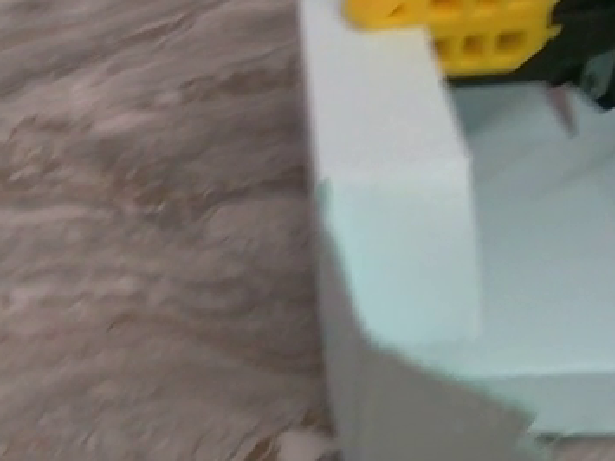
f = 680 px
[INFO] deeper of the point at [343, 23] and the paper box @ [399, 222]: point at [343, 23]
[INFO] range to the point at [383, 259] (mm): 174
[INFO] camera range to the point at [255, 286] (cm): 28.6
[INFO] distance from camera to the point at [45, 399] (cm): 24.2
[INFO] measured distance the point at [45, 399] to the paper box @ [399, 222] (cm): 15.0
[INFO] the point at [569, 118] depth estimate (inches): 15.0
